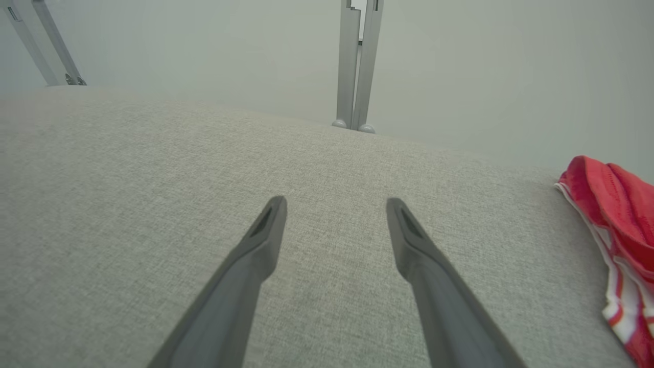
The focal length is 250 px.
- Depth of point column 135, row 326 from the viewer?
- 11.9 cm
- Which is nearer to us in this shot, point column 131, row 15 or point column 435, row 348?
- point column 435, row 348
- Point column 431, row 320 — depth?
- 6.7 cm
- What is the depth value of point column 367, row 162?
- 24.3 cm
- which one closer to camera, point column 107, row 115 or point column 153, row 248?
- point column 153, row 248
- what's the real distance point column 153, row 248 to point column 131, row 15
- 80.7 cm
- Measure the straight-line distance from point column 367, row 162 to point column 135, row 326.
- 20.2 cm
